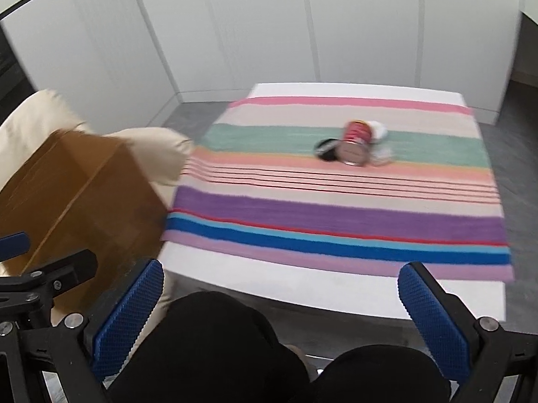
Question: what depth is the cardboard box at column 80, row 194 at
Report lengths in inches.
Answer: 12.6 inches

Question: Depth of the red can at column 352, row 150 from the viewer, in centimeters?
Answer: 47.5 centimeters

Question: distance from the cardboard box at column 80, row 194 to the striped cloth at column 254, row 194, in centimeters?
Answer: 28.8 centimeters

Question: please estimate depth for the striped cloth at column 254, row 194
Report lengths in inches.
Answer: 19.5 inches

